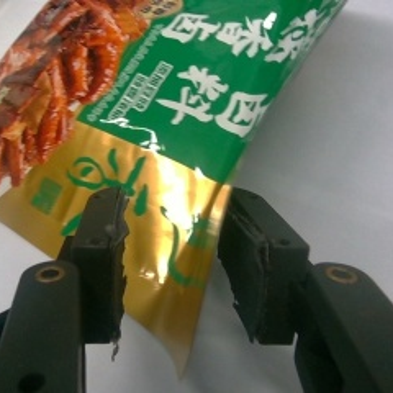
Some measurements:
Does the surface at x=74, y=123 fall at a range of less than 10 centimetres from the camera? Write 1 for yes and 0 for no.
0

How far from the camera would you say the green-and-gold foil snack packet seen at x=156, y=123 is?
15.1 centimetres.

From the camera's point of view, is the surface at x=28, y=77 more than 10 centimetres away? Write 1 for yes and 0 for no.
1

